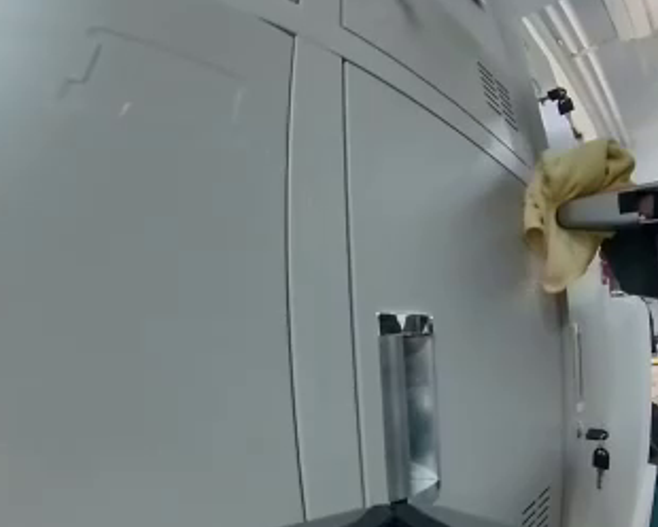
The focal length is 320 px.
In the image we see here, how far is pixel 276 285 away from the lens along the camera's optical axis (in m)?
0.13

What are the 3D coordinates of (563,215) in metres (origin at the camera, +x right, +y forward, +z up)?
(0.213, 0.258, 0.056)

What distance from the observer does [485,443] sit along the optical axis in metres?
0.18

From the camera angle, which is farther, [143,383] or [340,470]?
[340,470]

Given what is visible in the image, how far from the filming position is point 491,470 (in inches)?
6.88

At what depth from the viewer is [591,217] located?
0.762 feet

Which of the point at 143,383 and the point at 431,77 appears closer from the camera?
the point at 143,383

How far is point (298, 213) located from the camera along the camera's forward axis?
141 millimetres

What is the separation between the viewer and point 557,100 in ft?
1.24

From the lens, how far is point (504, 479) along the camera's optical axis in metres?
0.18

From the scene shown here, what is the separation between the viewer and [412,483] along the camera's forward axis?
135mm

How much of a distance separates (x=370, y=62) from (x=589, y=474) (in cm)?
54.2

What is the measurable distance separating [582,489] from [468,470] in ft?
1.05

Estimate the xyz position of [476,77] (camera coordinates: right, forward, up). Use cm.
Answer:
(14.0, 29.9, 19.7)

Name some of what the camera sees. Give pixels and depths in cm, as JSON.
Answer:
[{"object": "small upright metal latch", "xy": [404, 409], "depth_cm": 14.5}, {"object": "cloth", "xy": [567, 251], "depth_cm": 25.2}]

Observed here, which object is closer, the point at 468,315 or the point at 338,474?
the point at 338,474

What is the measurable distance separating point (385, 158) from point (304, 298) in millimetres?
99

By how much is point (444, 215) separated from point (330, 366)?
5.09 inches
